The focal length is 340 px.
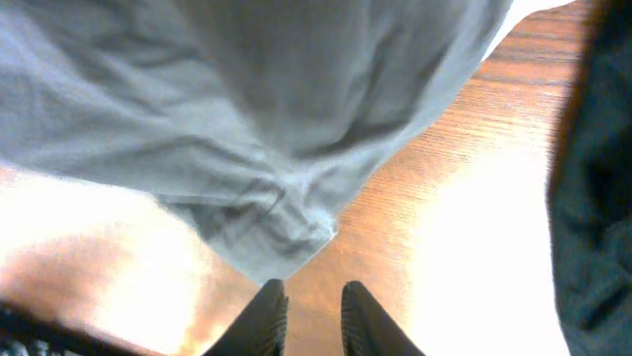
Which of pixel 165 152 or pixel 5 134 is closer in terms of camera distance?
pixel 165 152

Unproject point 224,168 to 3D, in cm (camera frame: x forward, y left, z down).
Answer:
(22.3, 6.2, -0.6)

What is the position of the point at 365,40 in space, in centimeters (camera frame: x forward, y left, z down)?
(16.8, -2.5, -6.9)

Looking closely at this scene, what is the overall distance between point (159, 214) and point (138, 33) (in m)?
0.132

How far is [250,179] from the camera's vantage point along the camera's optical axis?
0.221 meters

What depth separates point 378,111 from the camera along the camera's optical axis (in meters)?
0.179

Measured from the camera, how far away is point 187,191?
23.7cm

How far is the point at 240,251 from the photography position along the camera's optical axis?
0.786 feet

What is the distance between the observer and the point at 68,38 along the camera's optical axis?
8.42 inches

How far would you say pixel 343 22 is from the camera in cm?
16.7

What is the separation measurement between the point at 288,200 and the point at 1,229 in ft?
1.064

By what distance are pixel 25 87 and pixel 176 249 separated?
16.4 cm

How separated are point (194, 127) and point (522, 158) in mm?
194

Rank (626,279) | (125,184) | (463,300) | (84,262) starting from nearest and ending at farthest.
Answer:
(626,279) < (463,300) < (125,184) < (84,262)

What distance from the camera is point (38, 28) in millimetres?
215

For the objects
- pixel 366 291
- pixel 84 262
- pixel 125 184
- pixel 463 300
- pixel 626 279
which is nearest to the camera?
pixel 366 291

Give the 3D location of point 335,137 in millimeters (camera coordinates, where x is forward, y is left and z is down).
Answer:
(189, -11, -23)

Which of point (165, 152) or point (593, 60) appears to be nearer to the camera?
point (593, 60)

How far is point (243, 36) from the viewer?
0.610 feet

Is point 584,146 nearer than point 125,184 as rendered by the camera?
Yes

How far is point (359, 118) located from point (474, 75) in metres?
0.060

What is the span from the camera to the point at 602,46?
0.142 meters
